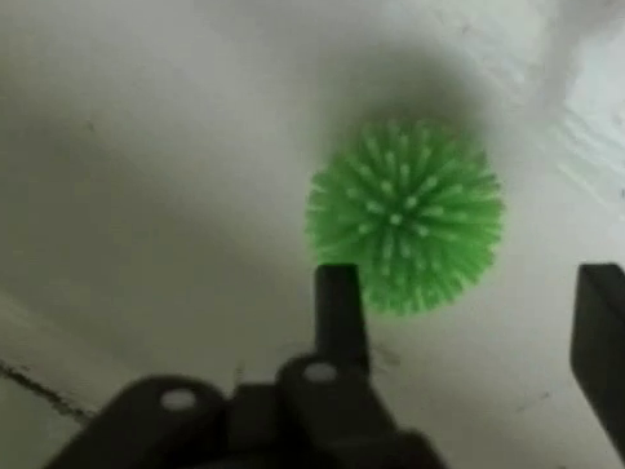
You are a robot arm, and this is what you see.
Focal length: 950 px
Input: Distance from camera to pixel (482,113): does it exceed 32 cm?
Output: nope
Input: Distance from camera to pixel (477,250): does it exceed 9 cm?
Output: yep
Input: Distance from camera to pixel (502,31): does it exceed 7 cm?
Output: yep
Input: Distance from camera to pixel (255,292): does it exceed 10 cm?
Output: yep
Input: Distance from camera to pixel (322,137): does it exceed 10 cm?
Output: yep
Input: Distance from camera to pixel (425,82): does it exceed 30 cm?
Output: nope
